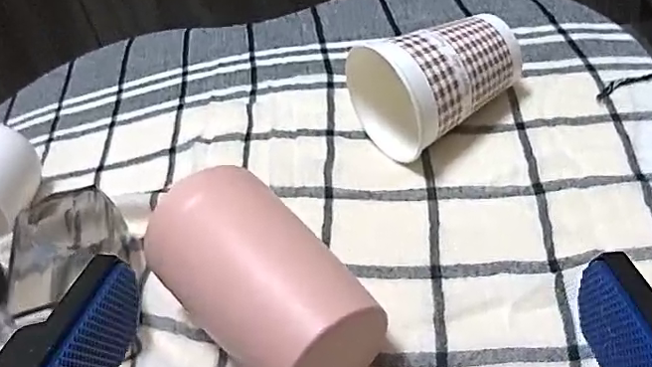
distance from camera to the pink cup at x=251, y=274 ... 0.244 m
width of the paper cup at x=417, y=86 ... 0.058 m
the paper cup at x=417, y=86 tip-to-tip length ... 0.108 m
